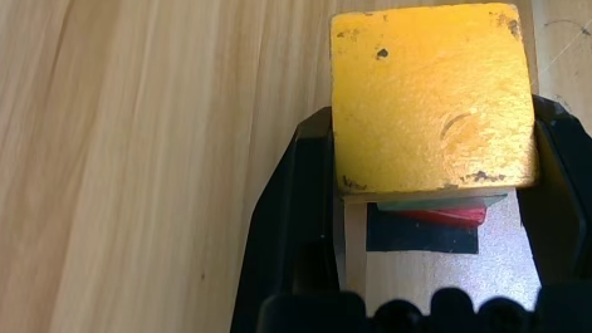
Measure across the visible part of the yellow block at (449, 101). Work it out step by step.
True size ≈ 4.2 cm
Edges: (332, 109), (529, 97)
Size in pixels = √((529 - 332)² + (109 - 97)²) = 197 px
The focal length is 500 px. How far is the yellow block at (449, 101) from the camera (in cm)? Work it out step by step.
Distance = focal length · true size / size in pixels = 500 · 4.2 / 197 = 10.7 cm
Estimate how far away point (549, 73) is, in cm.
24.5
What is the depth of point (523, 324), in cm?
5.9
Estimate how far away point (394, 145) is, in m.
0.104
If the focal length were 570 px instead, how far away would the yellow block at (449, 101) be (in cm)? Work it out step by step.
Distance = focal length · true size / size in pixels = 570 · 4.2 / 197 = 12.2 cm
